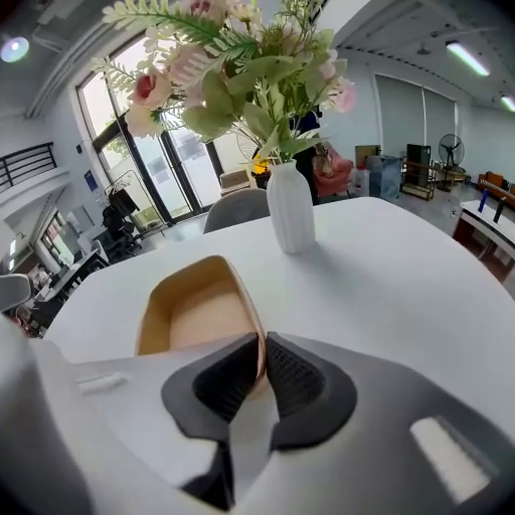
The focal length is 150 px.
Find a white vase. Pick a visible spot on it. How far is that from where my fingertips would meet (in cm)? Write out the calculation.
Where the fingertips would meet: pixel (252, 328), depth ≈ 10.7 cm
White vase: pixel (288, 188), depth ≈ 17.0 cm
Forward = object depth - fingertip depth = 17.0 - 10.7 = 6.3 cm
Right of the fingertips ≈ 3.8 cm
Down from the fingertips ≈ -13.5 cm
Total distance = √(forward² + right² + down²) = √(6.3² + 3.8² + (-13.5)²) = 15.4 cm
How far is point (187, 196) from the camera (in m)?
3.04
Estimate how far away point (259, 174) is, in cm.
241.8
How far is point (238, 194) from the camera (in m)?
0.55
